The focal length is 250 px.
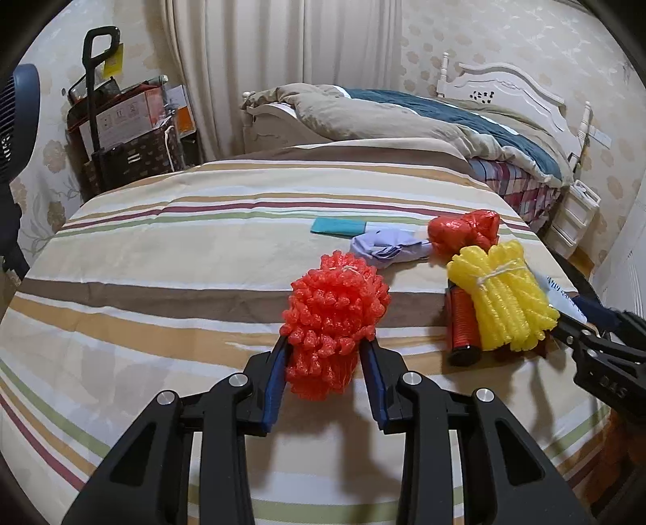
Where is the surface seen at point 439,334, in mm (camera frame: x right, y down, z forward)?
(77, 42, 151)

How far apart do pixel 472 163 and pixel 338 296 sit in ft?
1.932

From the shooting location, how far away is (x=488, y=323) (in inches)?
4.22

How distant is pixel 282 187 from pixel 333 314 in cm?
22.6

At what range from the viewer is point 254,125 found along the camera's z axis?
1259mm

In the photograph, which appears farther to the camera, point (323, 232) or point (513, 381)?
point (323, 232)

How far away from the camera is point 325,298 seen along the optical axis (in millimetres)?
101

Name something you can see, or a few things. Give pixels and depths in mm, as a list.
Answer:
- striped table [162,250]: 202 mm
- lavender wrapper [388,248]: 186 mm
- red crumpled bag [464,232]: 188 mm
- teal packet [337,226]: 225 mm

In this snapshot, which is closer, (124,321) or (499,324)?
(499,324)

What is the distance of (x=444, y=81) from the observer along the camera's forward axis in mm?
1754

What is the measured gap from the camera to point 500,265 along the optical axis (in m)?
0.114

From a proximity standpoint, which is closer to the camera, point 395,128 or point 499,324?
point 499,324

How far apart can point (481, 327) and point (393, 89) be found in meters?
2.643

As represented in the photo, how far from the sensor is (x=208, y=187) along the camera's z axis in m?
0.288

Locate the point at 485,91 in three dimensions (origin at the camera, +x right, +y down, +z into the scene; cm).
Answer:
(146.2, -164.2, 143.8)

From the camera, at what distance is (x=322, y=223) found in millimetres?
231

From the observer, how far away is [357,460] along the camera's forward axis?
9.7 centimetres

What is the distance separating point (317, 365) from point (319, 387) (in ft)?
0.050
